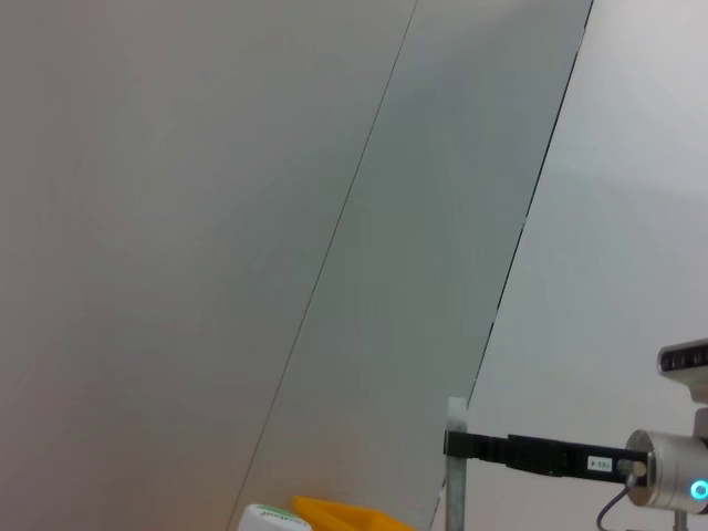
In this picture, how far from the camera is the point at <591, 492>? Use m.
around 0.899 metres
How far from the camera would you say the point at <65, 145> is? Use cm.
around 47.4 centimetres
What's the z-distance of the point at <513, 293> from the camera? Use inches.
around 40.4 inches
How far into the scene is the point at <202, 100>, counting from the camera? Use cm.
around 55.6 centimetres
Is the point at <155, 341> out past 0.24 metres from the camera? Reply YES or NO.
YES
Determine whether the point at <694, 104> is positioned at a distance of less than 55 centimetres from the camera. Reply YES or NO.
NO
